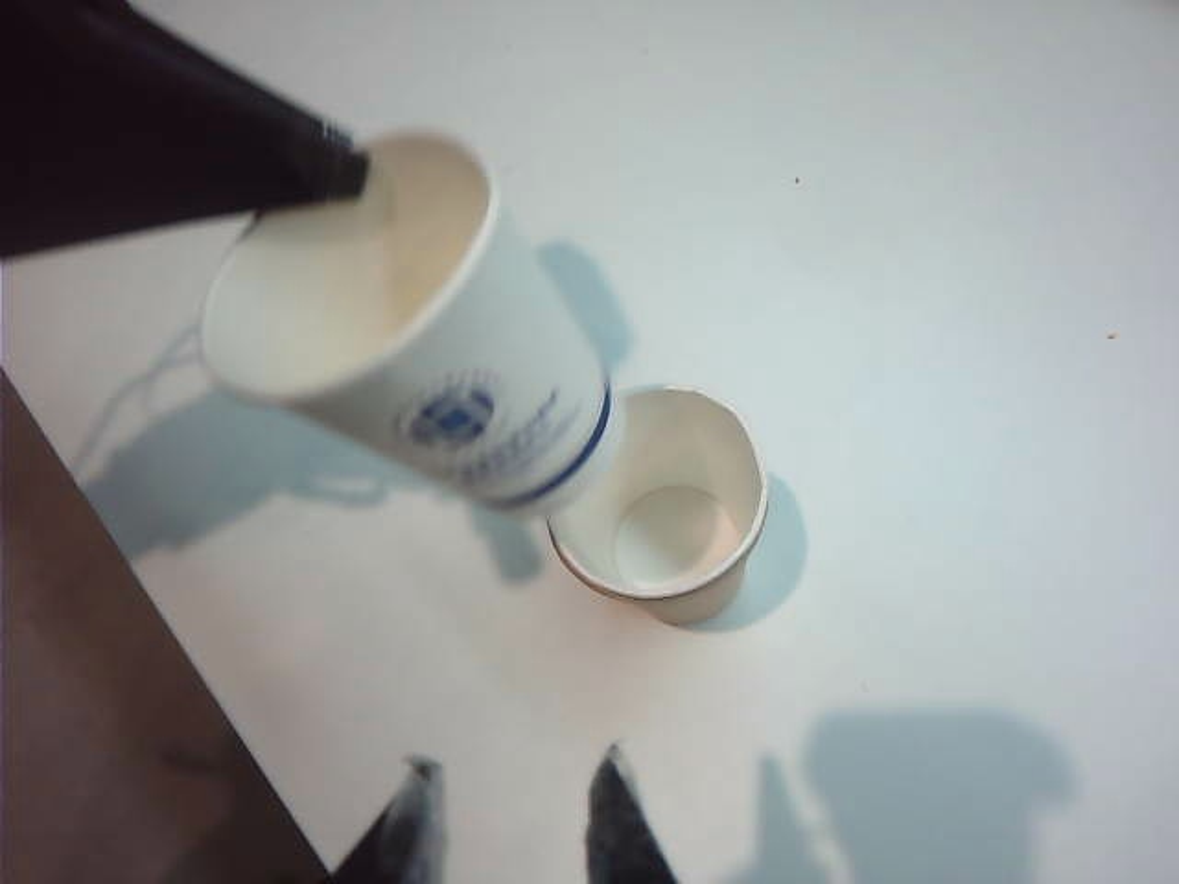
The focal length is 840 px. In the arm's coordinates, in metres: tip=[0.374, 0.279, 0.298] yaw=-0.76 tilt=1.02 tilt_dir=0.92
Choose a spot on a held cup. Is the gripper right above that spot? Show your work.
Held cup: at (415, 341)
Spot straight below the gripper: (694, 830)
Error right in the image ≈ -0.033 m
Error up in the image ≈ 0.077 m
Image right, in the arm's axes = (cos(yaw), sin(yaw)) = (cos(-0.76), sin(-0.76)) = (0.725, -0.689)
Image up, in the arm's axes = (-sin(yaw), cos(yaw)) = (0.689, 0.725)
Move = error right · image right + error up · image up = -0.033 · (0.725, -0.689) + 0.077 · (0.689, 0.725) = (0.029, 0.079) m
New position = tip + move = (0.374, 0.279) + (0.029, 0.079) = (0.403, 0.358) m
Distance to move = √(0.029² + 0.079²) = 0.084 m
Lined up (within 0.02 m)? 0.084 ≥ 0.02, so no
